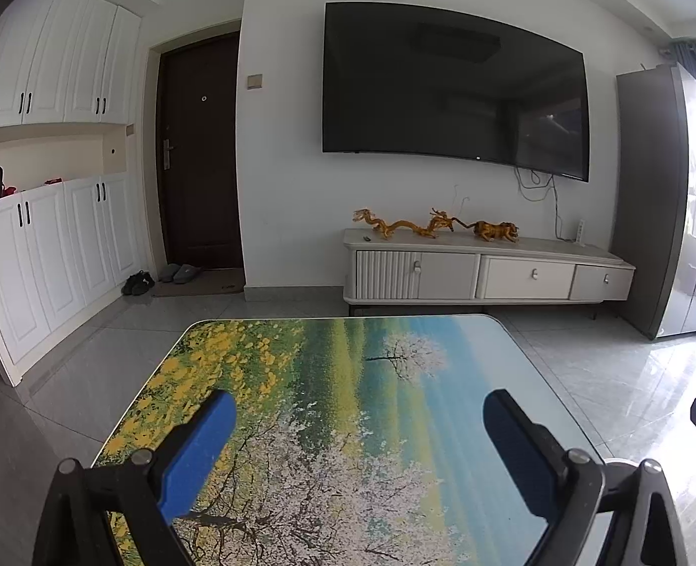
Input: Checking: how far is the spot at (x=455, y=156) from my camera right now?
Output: Roughly 4.7 feet
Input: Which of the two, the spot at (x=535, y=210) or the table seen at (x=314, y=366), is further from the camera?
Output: The spot at (x=535, y=210)
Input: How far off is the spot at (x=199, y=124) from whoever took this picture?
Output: Roughly 6.5 feet
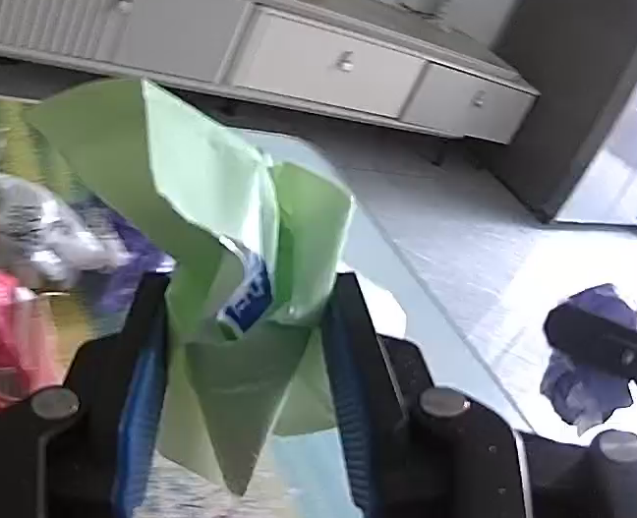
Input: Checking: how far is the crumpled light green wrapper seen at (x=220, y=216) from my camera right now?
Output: Roughly 0.3 feet
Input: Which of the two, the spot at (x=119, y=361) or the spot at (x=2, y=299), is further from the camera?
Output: The spot at (x=2, y=299)
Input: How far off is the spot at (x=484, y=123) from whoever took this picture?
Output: Roughly 6.7 feet
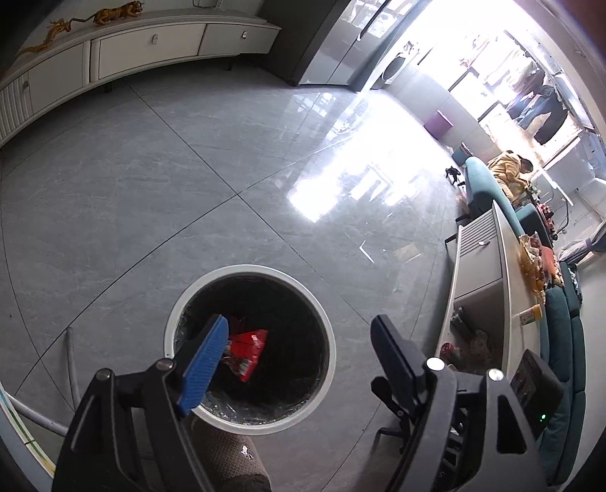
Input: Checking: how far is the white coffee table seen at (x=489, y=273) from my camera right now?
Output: Roughly 2.3 feet
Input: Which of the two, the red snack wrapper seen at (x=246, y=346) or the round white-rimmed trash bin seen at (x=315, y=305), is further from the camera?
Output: The round white-rimmed trash bin
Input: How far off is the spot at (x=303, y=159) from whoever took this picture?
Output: Roughly 3.2 feet
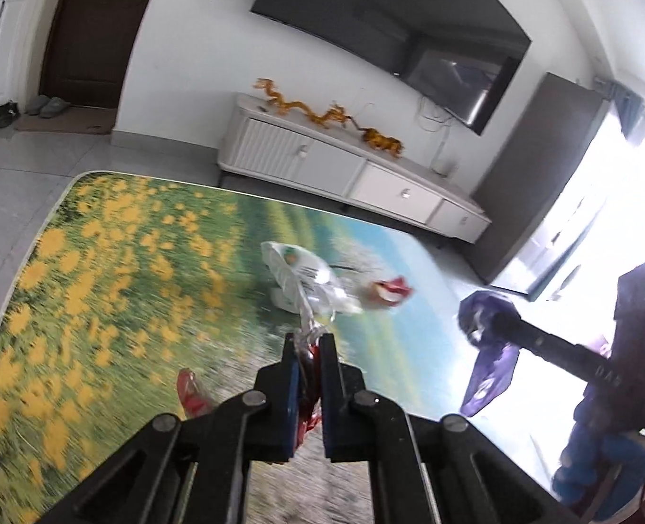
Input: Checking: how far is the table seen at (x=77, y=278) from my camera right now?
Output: Roughly 0.6 feet
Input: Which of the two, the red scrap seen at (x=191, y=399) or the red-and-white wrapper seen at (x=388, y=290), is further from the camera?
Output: The red-and-white wrapper
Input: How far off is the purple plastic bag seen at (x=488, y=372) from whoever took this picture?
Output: Roughly 0.6 feet
